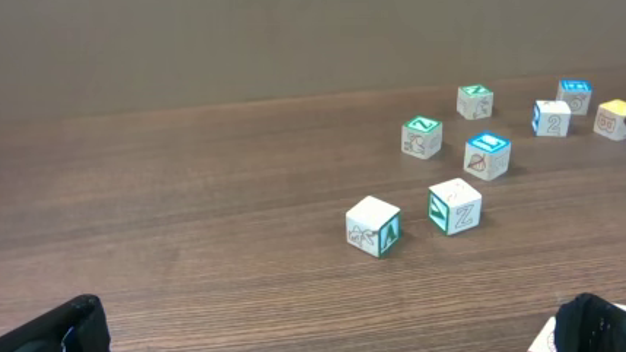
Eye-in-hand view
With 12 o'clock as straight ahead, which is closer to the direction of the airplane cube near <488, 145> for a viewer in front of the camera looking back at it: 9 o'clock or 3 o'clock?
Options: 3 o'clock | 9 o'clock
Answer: 9 o'clock
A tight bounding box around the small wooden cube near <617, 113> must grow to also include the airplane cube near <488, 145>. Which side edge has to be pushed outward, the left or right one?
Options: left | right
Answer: left
